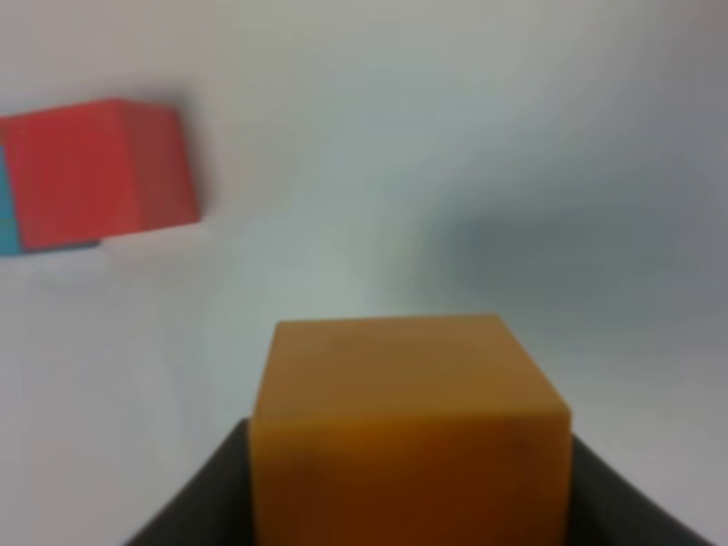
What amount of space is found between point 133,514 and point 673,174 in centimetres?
18.7

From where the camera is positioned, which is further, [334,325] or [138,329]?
[138,329]

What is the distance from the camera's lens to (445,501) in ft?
0.35

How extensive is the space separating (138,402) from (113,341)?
24 millimetres

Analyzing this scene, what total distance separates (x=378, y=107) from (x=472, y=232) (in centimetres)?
5.2

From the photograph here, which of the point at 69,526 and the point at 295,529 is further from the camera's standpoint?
the point at 69,526

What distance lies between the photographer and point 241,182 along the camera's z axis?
0.24m

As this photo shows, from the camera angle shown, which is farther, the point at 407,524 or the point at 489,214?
the point at 489,214

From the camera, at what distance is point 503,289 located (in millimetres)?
228

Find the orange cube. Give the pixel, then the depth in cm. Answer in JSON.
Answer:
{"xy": [404, 432], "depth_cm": 10.6}

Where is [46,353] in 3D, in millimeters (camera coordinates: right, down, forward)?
(-121, 30, 264)

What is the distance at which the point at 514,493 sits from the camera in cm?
10.9

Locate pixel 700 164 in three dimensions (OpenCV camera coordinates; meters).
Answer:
(0.101, -0.033, 0.213)

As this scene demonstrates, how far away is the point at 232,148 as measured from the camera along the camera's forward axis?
240 mm

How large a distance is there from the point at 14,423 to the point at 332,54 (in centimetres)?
18.5

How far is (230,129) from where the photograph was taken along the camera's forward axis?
240 mm

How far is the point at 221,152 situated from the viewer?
0.24 m

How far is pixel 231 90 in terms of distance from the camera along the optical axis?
0.781ft
